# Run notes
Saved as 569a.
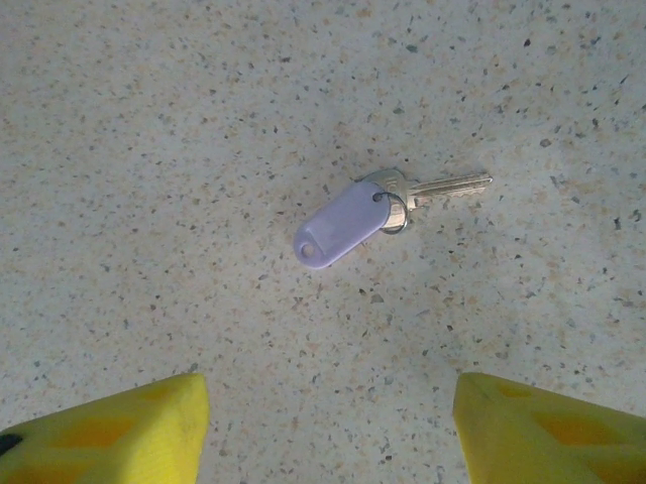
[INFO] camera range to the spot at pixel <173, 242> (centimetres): 20.2
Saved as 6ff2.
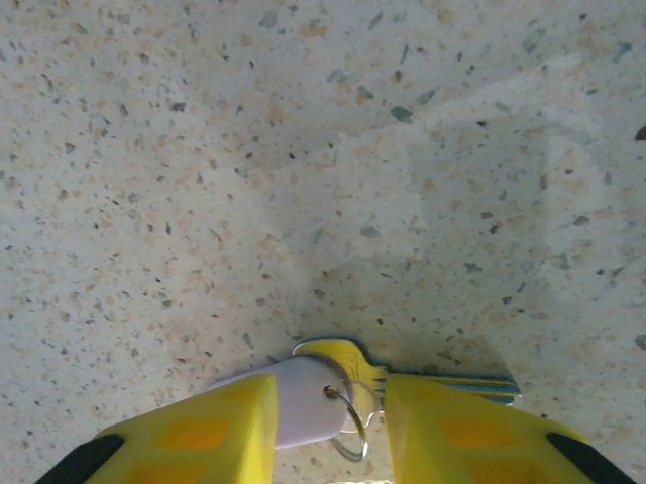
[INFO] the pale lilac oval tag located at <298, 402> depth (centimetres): 9.8
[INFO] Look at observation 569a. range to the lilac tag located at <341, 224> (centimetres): 17.3
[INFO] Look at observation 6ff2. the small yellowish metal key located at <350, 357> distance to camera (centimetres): 9.6
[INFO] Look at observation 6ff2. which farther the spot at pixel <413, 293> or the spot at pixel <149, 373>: spot at pixel <149, 373>
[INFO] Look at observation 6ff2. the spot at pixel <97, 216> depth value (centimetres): 11.6
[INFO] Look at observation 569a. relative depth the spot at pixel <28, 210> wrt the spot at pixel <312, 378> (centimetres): 5.4
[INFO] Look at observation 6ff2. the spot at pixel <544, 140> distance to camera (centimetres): 7.6
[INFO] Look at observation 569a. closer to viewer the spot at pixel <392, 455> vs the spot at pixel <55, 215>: spot at pixel <392, 455>
